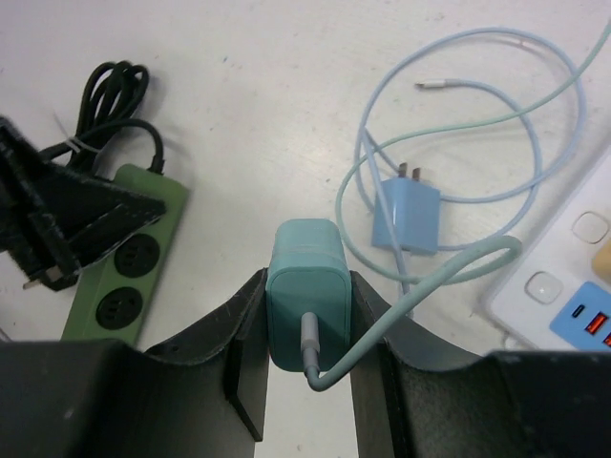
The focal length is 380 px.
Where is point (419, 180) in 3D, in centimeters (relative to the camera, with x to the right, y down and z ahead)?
(7.5, -3.8, 26.4)

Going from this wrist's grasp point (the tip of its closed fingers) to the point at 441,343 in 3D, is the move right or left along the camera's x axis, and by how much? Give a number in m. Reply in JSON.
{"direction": "right", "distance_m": 0.028}

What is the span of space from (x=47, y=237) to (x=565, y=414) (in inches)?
9.96

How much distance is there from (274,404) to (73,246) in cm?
17.8

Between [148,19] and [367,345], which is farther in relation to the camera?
[148,19]

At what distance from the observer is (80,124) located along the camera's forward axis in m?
0.340

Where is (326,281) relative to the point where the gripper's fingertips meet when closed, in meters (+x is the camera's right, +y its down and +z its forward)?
(0.006, -0.004, -0.032)

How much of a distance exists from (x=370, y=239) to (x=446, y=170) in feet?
0.233

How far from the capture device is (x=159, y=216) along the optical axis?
0.942 ft

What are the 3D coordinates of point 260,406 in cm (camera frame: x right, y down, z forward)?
(-1.5, 5.0, 10.9)

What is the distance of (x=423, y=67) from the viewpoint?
270 millimetres

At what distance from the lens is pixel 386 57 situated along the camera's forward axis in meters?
0.280

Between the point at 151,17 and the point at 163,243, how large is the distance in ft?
0.743

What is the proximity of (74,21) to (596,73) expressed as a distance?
1.564ft

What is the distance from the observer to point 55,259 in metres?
0.221

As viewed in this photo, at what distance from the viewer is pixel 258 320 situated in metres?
0.105

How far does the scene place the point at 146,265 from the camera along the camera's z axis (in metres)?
0.296

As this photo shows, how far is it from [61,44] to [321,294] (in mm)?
449

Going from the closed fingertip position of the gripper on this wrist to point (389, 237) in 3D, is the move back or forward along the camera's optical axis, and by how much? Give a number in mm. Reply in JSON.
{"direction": "forward", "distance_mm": 84}

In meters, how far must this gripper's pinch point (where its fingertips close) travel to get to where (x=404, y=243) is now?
0.103

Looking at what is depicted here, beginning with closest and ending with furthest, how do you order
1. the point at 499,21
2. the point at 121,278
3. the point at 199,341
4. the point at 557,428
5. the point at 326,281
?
the point at 557,428
the point at 199,341
the point at 326,281
the point at 499,21
the point at 121,278

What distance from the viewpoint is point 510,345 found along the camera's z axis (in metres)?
0.231

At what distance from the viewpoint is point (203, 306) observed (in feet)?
1.016

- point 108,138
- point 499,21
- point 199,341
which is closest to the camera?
point 199,341

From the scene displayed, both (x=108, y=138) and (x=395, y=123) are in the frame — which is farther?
(x=108, y=138)

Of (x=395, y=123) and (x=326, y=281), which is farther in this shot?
(x=395, y=123)

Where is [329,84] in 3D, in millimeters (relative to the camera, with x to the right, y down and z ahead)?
(13, -118, 292)
